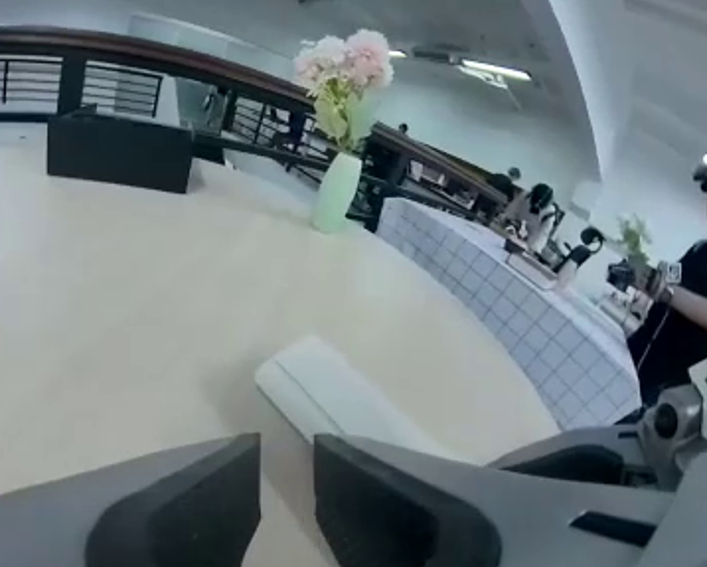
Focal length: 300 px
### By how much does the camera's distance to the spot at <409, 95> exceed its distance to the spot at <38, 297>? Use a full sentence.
The offset in depth of the spot at <409, 95> relative to the spot at <38, 297> is 507.3 cm.

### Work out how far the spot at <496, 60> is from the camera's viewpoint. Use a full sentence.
Along the camera's viewing axis, the spot at <496, 60> is 394.4 cm out.

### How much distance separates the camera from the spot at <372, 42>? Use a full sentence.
The distance between the lens and the spot at <372, 42> is 34.2 cm.

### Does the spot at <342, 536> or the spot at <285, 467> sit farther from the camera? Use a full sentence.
When the spot at <342, 536> and the spot at <285, 467> are compared by camera distance, the farther is the spot at <285, 467>.

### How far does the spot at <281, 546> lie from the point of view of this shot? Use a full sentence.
In camera coordinates, the spot at <281, 546> has a depth of 10.7 cm.

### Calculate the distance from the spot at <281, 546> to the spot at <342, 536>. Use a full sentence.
Taking depth into account, the spot at <281, 546> and the spot at <342, 536> are 5.2 cm apart.

